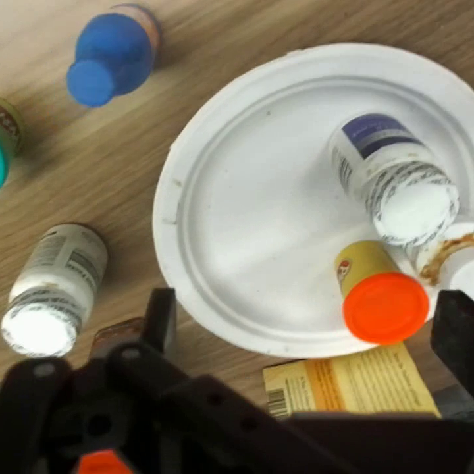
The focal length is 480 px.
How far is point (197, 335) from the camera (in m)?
0.37
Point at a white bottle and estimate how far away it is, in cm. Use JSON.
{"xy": [59, 280], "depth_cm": 26.5}
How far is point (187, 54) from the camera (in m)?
0.27
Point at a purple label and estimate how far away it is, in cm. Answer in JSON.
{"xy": [372, 130], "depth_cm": 25.4}
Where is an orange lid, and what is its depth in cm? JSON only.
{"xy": [387, 301], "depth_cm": 28.4}
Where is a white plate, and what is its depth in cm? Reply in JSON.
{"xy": [255, 216], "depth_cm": 31.6}
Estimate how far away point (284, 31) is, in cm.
26.0
